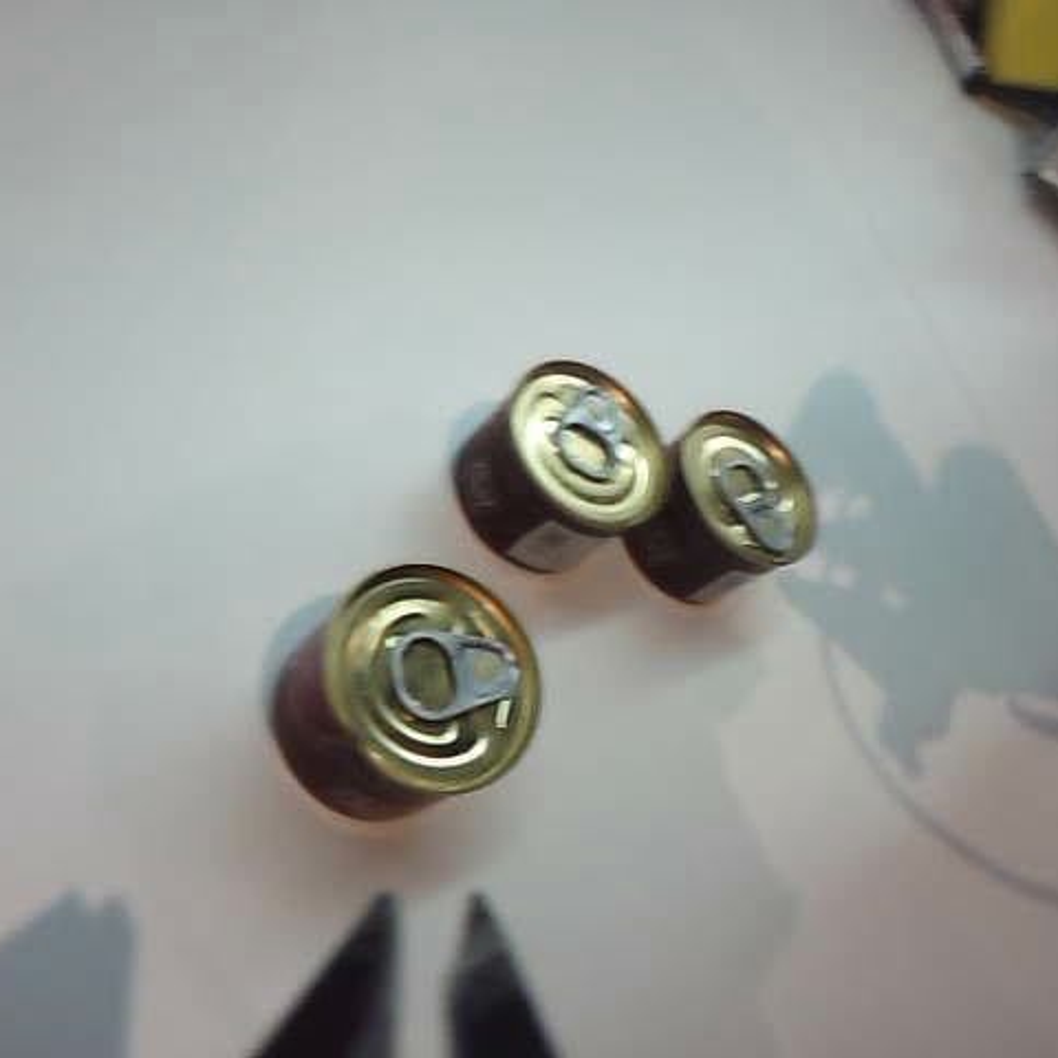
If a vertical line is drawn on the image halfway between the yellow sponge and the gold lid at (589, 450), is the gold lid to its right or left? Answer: left
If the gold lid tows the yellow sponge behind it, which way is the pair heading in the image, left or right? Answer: left
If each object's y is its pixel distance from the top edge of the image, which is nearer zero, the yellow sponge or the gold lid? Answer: the yellow sponge
